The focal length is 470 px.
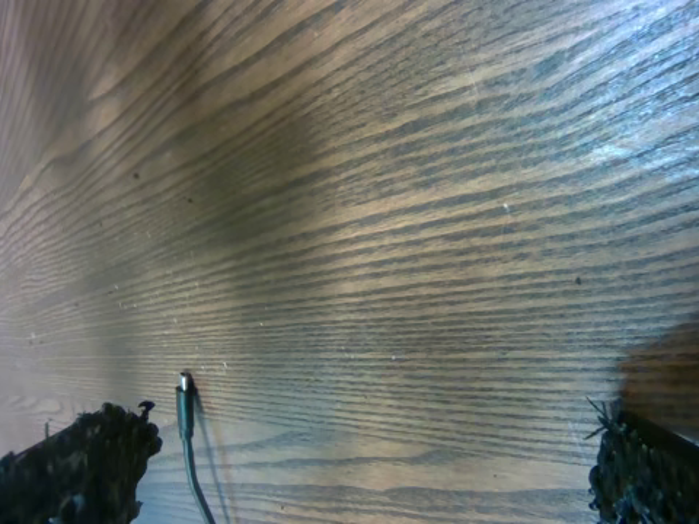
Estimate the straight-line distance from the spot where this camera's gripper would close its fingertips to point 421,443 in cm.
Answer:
5.7

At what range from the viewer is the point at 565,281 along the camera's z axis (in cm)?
9.9

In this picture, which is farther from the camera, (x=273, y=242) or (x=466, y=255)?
(x=273, y=242)

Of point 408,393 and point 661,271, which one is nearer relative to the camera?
point 661,271

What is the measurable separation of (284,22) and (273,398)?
0.138 metres

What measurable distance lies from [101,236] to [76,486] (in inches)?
8.28

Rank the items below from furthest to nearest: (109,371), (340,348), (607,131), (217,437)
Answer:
(109,371)
(217,437)
(340,348)
(607,131)

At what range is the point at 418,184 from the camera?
0.116m

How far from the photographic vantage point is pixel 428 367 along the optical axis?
0.133 metres

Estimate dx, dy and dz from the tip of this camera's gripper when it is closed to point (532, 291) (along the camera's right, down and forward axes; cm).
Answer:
(3.6, -2.8, 1.0)

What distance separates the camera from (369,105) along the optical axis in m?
0.119

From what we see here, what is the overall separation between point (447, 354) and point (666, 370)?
5.2cm

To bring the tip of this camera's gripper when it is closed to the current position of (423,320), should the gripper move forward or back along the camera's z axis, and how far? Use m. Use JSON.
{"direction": "forward", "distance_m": 0.034}

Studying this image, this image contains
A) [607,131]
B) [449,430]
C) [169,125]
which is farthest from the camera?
[169,125]

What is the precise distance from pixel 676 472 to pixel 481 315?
5.3 centimetres

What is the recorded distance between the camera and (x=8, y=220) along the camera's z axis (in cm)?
37.4

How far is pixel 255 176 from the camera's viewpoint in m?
0.158

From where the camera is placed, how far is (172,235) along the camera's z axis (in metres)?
0.208

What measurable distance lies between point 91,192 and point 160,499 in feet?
0.746

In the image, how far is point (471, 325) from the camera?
0.390 ft

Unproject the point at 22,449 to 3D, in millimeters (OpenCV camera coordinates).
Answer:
(-488, 280, 733)

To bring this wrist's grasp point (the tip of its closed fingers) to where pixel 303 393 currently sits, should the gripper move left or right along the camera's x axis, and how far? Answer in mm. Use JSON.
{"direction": "left", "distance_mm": 22}

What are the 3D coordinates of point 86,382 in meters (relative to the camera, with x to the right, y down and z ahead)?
(-0.200, 0.092, 0.372)

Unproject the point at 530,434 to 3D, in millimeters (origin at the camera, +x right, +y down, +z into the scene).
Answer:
(46, 44, 117)

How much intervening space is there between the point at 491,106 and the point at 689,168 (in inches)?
1.53

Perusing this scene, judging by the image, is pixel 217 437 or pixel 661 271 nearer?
pixel 661 271

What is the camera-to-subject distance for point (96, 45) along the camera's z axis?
0.652ft
